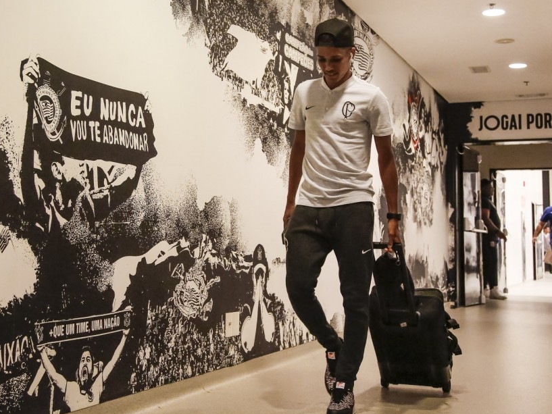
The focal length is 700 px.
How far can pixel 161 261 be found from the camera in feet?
9.69

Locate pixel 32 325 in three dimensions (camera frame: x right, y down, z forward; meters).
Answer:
(-0.78, 0.38, 2.26)

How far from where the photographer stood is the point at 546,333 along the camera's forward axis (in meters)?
5.35

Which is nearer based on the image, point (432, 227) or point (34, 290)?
point (34, 290)

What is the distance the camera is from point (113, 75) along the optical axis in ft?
8.85

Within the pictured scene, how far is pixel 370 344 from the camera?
4692mm

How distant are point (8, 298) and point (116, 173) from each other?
693 mm

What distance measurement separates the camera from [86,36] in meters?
2.55

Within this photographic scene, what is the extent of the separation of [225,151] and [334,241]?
1.19 meters

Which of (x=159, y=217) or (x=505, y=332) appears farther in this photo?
(x=505, y=332)

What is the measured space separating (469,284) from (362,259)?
20.5 feet

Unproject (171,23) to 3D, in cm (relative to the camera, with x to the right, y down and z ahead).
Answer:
(-46, -80, 306)

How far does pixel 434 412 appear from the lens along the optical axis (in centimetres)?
266

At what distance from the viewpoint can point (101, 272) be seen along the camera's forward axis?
102 inches

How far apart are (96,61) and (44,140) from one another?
1.42ft

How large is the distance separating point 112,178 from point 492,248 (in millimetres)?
7546

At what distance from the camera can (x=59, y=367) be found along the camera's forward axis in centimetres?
237

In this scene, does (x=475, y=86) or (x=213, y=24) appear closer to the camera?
(x=213, y=24)

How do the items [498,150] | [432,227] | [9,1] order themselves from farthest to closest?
[498,150], [432,227], [9,1]

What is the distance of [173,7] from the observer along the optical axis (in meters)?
3.06

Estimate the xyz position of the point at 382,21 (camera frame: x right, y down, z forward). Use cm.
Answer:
(86, -150, 562)

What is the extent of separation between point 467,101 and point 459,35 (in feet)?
9.28

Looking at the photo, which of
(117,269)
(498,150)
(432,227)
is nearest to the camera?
(117,269)
